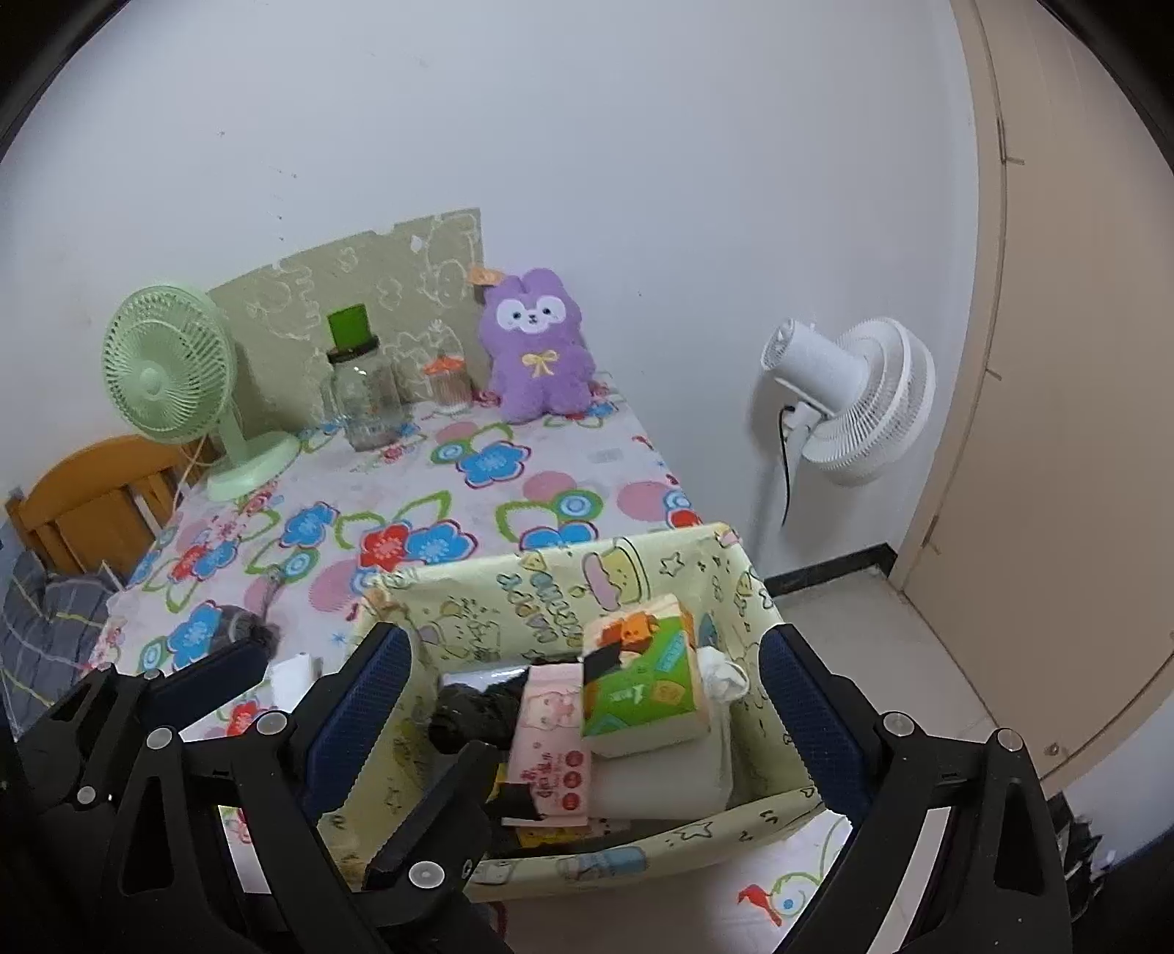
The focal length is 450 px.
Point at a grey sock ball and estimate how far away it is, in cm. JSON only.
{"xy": [243, 624], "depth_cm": 27.0}
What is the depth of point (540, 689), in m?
0.223
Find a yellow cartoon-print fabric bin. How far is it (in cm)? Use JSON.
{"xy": [558, 588], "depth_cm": 23.6}
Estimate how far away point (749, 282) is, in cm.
65.9
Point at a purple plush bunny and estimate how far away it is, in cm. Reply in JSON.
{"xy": [540, 346], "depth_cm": 54.3}
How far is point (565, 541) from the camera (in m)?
0.382
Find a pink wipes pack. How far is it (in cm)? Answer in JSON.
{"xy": [551, 764], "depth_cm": 18.3}
